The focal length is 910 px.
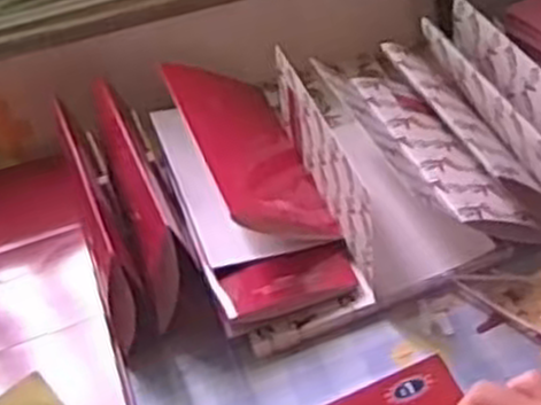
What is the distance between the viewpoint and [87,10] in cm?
69.5

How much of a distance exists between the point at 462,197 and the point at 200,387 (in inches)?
7.64

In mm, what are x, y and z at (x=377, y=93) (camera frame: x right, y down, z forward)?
(78, -80, 657)

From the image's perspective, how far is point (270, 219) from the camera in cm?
57.8

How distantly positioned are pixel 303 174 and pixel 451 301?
146 mm

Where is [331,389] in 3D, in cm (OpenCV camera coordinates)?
(3.7, 11.0, 54.2)

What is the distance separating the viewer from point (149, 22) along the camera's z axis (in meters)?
0.697

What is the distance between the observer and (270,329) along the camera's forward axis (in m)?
0.568

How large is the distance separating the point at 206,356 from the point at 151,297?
50mm

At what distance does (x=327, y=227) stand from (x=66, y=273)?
163 mm

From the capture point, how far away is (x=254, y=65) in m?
0.712

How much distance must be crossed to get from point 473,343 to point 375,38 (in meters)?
0.301

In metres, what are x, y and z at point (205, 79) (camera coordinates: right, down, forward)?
(-0.046, -0.091, 0.692)

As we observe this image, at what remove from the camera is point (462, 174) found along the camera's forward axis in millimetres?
586

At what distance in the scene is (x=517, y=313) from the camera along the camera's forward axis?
54.2 cm

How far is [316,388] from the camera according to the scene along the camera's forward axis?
1.790 feet

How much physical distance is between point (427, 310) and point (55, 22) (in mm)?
342

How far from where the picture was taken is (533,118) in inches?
24.27
